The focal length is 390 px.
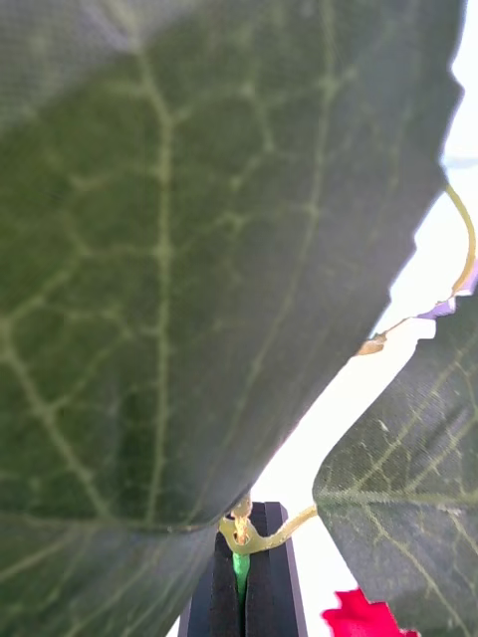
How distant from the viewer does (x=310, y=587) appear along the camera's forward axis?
1.235 feet

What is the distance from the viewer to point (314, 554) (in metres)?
0.393

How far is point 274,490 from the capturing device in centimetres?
46.7
